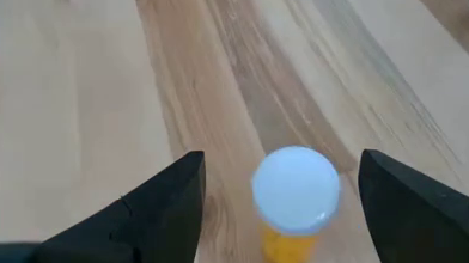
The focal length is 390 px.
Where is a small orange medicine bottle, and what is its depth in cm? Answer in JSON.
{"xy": [296, 201], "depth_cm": 11.2}
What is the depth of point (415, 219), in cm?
7.6
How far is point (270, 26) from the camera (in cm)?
24.1
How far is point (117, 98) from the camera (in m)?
0.212
